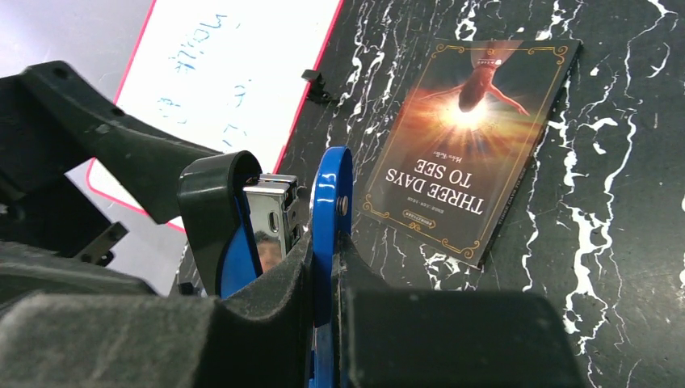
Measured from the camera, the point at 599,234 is 24.4 centimetres away.
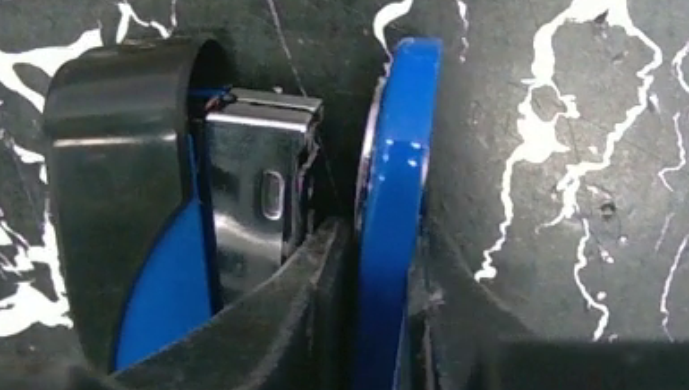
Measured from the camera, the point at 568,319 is 16.0 centimetres away.
